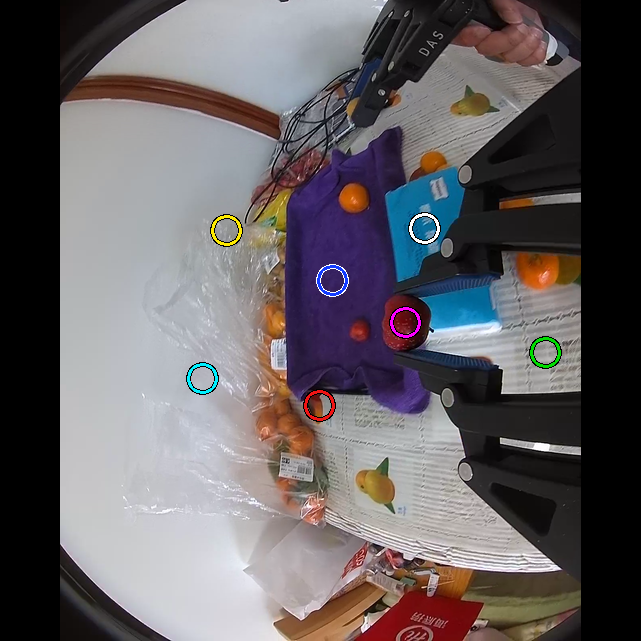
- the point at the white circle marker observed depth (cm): 20
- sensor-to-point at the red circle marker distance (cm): 37
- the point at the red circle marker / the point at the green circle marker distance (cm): 31
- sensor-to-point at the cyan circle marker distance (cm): 37
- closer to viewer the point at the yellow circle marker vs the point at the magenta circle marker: point at the magenta circle marker
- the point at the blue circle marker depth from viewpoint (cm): 36
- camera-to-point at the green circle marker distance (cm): 17
